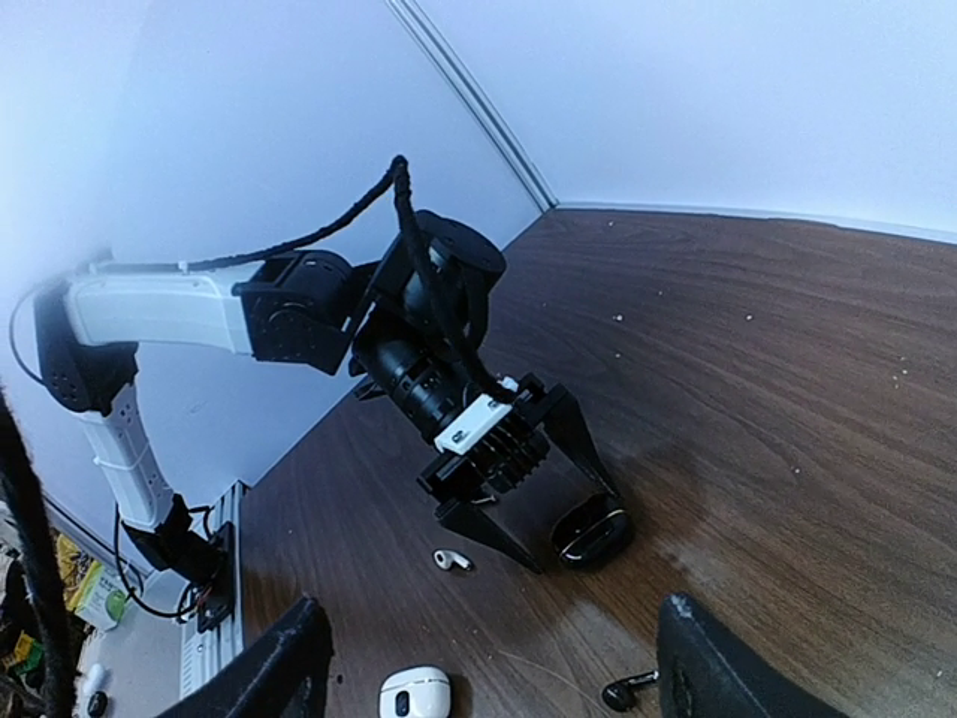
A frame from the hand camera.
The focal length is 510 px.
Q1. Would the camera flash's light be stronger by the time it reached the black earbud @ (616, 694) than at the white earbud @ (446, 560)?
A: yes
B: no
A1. A

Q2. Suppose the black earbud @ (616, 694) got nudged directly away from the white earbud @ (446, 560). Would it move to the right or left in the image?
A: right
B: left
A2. A

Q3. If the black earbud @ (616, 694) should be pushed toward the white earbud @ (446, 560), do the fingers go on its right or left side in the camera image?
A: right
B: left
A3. A

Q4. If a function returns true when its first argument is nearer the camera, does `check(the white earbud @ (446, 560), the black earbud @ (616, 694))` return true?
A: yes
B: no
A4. B

